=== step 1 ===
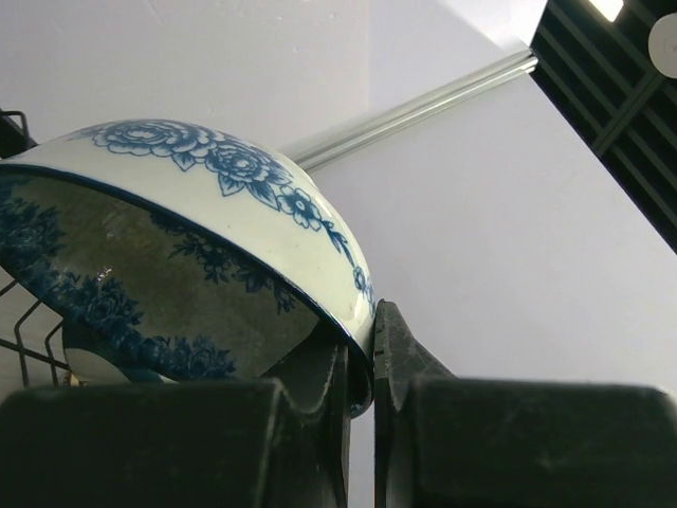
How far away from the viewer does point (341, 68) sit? 0.671 metres
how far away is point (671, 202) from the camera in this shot 1.961 metres
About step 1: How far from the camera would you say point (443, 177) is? 0.807 metres
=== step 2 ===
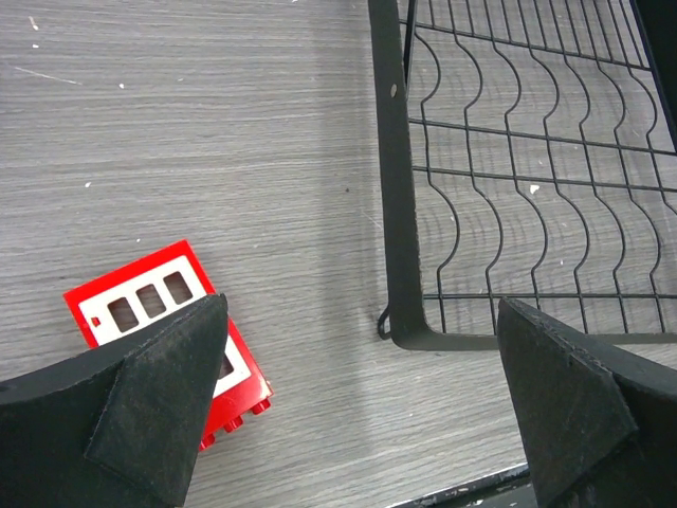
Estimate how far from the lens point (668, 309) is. 0.339 metres
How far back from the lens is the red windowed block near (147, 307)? 0.235 metres
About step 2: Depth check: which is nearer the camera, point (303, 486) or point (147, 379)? point (147, 379)
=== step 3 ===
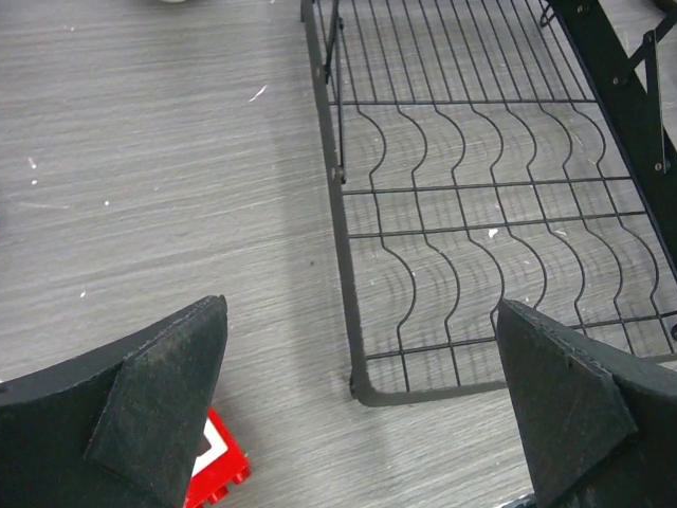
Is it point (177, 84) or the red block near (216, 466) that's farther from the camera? point (177, 84)
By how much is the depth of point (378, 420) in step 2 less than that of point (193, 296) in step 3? 0.058 metres
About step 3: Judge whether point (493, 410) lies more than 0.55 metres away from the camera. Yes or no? no
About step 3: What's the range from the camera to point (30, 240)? 0.337 metres
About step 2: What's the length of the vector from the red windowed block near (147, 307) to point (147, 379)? 0.146 metres
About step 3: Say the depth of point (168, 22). 0.440 metres
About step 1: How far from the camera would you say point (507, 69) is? 0.831 metres
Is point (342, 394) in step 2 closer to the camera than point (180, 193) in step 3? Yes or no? yes
